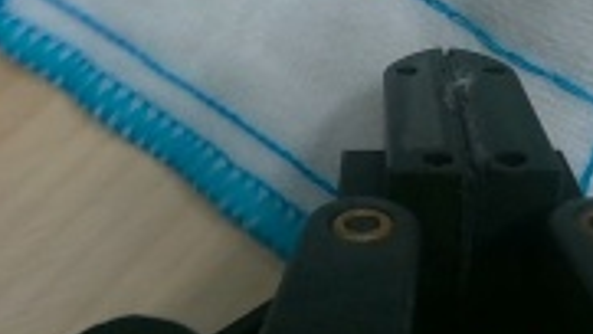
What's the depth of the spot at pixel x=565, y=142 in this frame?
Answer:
Roughly 10 cm.
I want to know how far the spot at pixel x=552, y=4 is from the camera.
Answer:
Roughly 10 cm.
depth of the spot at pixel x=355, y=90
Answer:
Roughly 10 cm.
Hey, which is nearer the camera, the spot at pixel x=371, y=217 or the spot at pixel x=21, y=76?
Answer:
The spot at pixel x=371, y=217.
